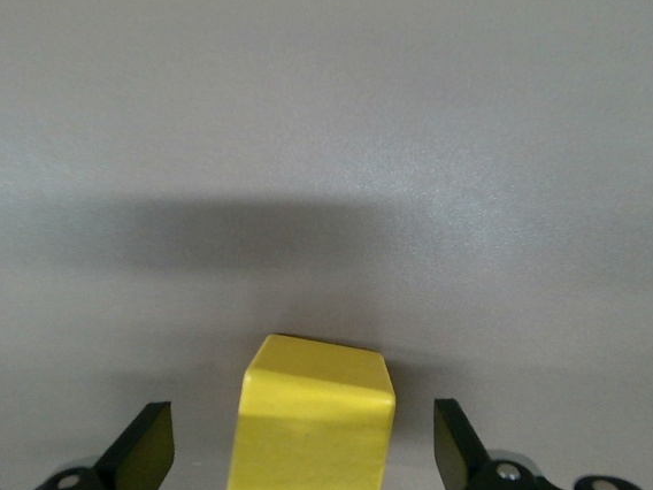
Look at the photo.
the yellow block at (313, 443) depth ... 5.8 inches
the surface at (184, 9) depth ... 7.1 inches
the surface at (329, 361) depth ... 6.6 inches
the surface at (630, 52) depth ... 7.0 inches
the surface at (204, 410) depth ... 7.5 inches
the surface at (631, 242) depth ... 7.2 inches
